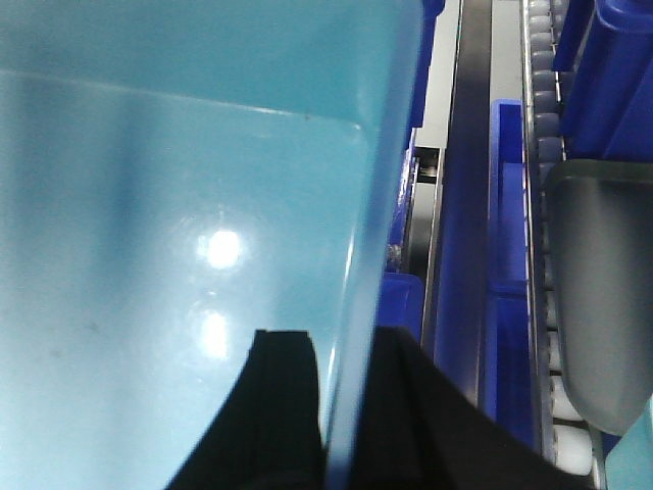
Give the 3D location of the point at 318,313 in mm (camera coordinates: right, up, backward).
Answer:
(-3, -32, -191)

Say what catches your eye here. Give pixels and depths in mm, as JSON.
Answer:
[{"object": "grey bin", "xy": [601, 286], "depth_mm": 396}]

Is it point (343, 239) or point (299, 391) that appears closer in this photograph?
point (299, 391)

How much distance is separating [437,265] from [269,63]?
0.27m

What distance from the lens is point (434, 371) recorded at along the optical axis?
0.09m

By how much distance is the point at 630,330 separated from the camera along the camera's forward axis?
1.222 ft

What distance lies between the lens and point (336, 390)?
88mm

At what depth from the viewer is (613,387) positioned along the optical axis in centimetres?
35.0

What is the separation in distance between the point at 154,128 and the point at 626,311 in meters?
0.36

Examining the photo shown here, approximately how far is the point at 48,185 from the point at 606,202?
16.74 inches

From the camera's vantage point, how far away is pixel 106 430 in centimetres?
18.6

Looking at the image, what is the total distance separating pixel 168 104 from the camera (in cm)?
21.1

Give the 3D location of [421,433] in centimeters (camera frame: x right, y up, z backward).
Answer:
(1.5, -3.1, -7.7)

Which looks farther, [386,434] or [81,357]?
[81,357]

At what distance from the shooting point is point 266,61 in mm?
186

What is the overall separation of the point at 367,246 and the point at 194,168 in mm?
120

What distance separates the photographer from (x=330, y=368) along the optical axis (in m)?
0.19

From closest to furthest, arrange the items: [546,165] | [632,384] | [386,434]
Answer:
[386,434], [632,384], [546,165]
